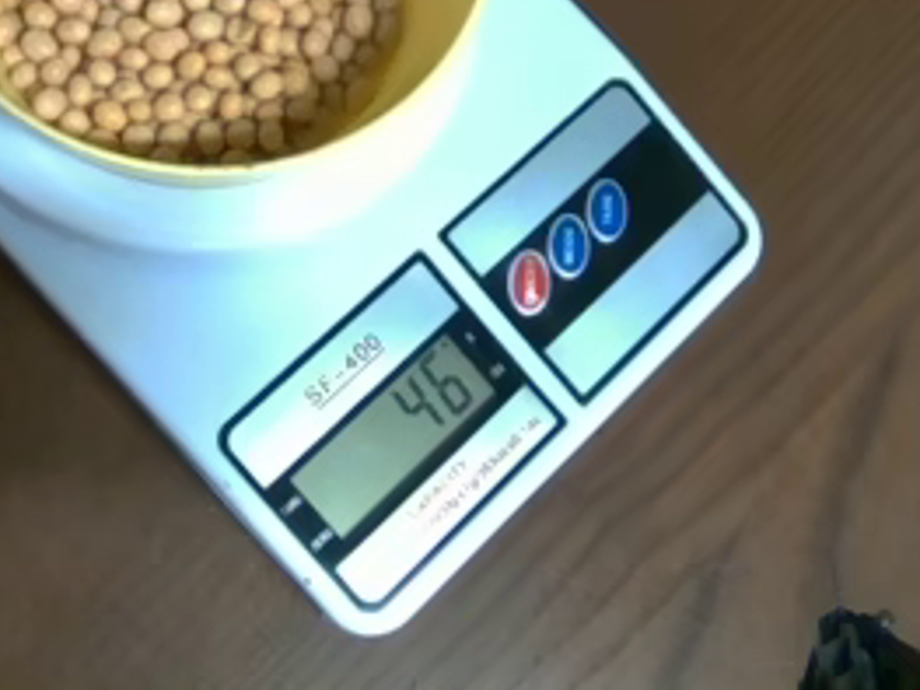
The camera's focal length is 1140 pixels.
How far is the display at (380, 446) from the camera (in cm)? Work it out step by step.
Actual size ≈ 5.0 cm
Opposite edges: (315, 506), (471, 365)
Apparent size = √((471 - 315)² + (506 - 365)²) = 210 px
Distance from the camera = focal length · actual size / apparent size = 1140 · 5.0 / 210 = 27.1 cm
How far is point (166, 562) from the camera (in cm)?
27.0
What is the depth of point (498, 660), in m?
0.28
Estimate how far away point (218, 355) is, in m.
0.26
